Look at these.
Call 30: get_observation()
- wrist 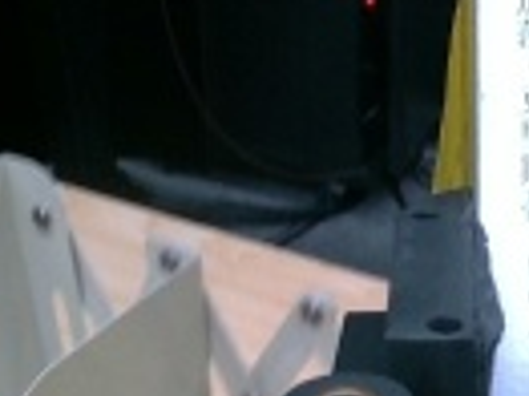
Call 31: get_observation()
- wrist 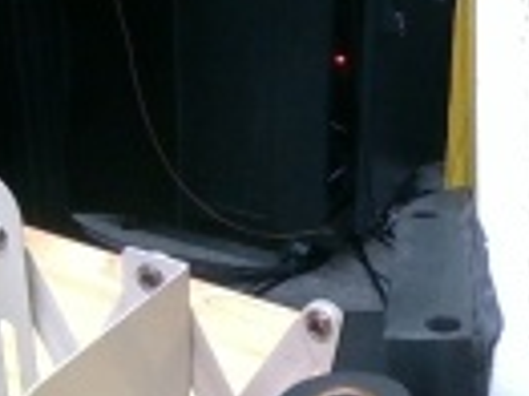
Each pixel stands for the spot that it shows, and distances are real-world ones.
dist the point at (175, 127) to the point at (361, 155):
0.38 m
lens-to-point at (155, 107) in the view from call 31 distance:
1.82 m
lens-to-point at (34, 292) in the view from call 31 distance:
0.31 m
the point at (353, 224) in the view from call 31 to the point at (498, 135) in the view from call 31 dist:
1.85 m
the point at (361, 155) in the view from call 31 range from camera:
1.84 m
